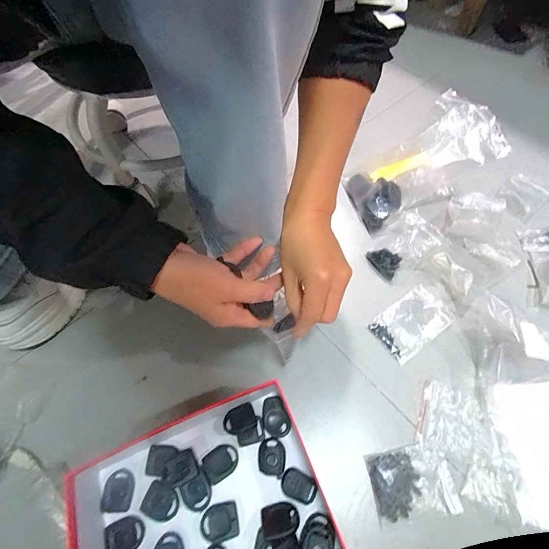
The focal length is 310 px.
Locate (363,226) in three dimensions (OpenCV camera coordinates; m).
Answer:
(0.147, -0.080, 0.508)

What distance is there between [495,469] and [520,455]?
0.033 m

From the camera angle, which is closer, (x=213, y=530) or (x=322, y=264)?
(x=322, y=264)

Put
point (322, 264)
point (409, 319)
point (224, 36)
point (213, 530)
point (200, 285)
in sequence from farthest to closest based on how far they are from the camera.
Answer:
1. point (409, 319)
2. point (213, 530)
3. point (322, 264)
4. point (200, 285)
5. point (224, 36)

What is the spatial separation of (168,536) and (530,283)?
570 mm

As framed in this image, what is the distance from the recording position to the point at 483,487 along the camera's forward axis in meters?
0.336

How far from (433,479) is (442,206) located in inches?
15.86

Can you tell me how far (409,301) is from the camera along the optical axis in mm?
441

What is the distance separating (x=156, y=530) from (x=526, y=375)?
1.495ft

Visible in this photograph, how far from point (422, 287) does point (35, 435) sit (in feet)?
1.777

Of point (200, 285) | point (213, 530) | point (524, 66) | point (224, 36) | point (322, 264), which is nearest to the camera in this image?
point (224, 36)

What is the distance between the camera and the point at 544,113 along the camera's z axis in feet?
2.247

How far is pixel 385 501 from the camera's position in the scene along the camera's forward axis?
1.092ft

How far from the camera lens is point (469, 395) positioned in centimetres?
38.1

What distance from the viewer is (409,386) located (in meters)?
0.391

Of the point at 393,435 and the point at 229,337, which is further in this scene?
the point at 229,337

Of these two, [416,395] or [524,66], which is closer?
[416,395]

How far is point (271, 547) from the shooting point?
31.2 centimetres

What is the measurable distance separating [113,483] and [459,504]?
1.248 feet

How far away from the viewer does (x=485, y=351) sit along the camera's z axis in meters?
0.400

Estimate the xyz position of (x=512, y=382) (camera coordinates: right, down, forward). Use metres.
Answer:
(0.291, 0.132, 0.374)

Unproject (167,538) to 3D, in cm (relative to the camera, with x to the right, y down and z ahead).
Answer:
(-11.1, 27.5, 32.0)

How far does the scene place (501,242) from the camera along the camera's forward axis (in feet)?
1.568
